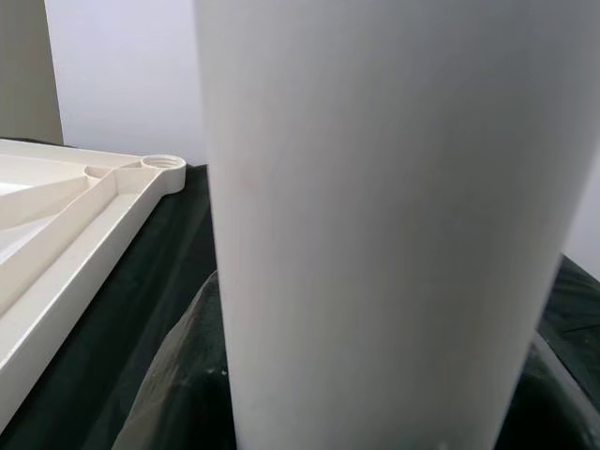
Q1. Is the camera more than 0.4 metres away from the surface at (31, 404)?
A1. Nope

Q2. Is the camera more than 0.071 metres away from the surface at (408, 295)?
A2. Nope

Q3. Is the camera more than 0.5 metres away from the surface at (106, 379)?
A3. Nope

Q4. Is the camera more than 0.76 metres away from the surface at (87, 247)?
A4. Nope

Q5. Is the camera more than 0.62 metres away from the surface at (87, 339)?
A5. Nope

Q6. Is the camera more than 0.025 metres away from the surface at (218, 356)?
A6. Yep

